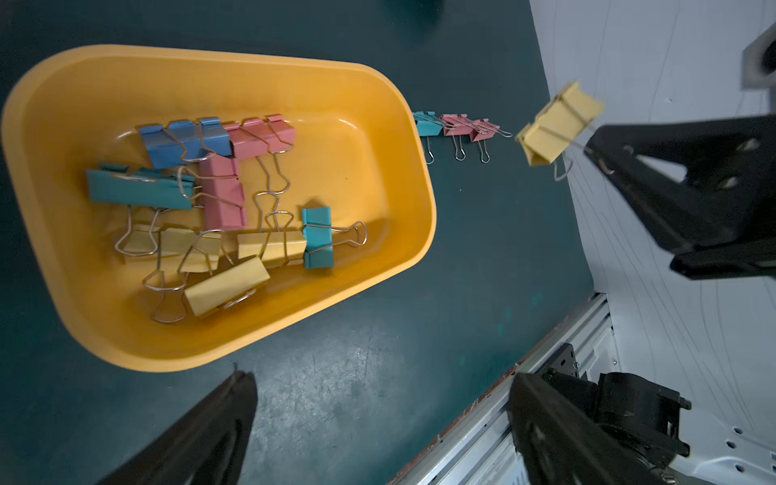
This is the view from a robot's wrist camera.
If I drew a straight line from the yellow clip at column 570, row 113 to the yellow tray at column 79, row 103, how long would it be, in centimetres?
roughly 28.4 cm
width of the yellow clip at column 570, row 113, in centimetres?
roughly 2.7 cm
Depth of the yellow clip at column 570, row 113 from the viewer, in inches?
roughly 7.0 in
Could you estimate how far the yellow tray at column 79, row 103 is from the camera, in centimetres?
roughly 14.3 cm
